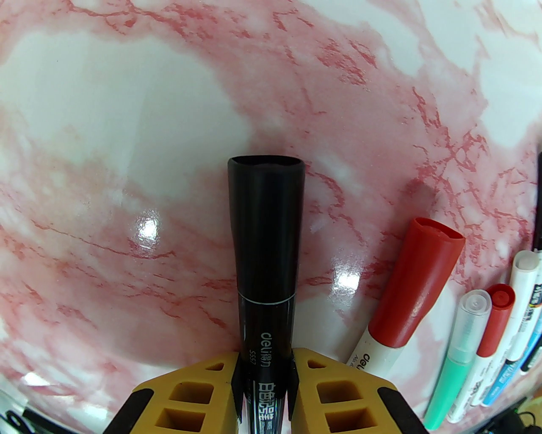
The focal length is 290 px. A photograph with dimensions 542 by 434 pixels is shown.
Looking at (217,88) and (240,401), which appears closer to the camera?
(217,88)

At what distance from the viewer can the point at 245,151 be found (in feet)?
0.214

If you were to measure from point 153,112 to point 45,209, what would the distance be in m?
0.046

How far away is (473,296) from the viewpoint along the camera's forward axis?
0.087m

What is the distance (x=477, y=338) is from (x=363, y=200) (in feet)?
0.296

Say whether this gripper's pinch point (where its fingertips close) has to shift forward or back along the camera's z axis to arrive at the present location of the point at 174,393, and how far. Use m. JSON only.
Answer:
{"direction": "back", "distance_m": 0.026}

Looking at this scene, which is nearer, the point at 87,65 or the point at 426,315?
the point at 87,65

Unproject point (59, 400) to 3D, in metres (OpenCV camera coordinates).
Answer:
(-0.122, 0.109, 0.105)

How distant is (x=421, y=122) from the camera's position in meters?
0.065

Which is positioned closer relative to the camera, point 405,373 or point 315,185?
point 315,185

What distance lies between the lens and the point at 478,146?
0.223 ft

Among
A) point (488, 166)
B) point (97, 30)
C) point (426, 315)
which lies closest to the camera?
point (97, 30)

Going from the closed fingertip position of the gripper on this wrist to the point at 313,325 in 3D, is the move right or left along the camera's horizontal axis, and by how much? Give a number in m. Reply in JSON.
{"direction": "right", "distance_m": 0.022}

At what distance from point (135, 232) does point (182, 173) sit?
2.1 centimetres

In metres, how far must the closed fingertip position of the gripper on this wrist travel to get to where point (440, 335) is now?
0.084

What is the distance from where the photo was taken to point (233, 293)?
8.0cm

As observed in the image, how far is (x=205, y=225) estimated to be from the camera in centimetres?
7.1

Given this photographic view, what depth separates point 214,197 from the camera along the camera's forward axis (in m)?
0.069

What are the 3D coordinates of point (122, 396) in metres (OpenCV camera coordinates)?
(-0.065, 0.082, 0.100)

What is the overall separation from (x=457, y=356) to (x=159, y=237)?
13.1 centimetres

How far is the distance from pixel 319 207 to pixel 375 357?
51mm

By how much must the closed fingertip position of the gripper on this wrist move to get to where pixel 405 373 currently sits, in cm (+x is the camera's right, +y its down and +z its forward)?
(7.3, 2.7, 1.5)

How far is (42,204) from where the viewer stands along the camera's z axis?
2.56 inches

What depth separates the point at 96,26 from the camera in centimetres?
4.9

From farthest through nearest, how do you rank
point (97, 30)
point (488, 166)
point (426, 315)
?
point (426, 315) > point (488, 166) > point (97, 30)

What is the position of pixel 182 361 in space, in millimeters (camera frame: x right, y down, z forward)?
(-29, 51, 90)
